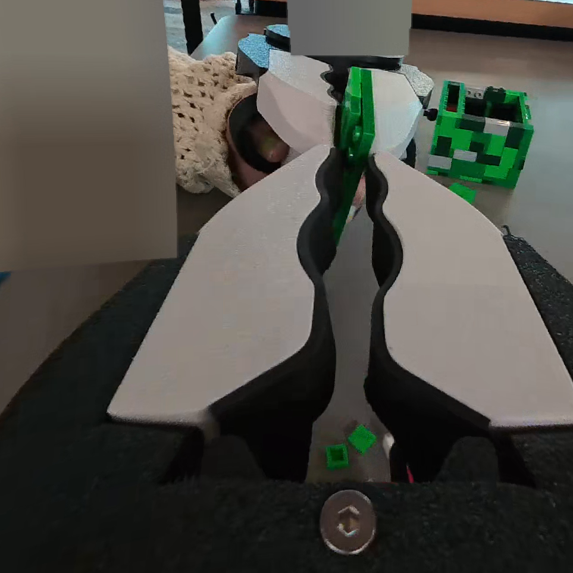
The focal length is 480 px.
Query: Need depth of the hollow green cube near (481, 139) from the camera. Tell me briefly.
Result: About 300 millimetres.
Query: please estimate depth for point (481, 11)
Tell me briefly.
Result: The camera is 539 millimetres from point (481, 11).
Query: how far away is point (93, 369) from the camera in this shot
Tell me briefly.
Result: Somewhere near 77 millimetres.
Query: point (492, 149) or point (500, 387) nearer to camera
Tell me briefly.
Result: Point (500, 387) is the nearer one.
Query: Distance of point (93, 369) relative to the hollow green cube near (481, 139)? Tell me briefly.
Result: Close to 297 millimetres.
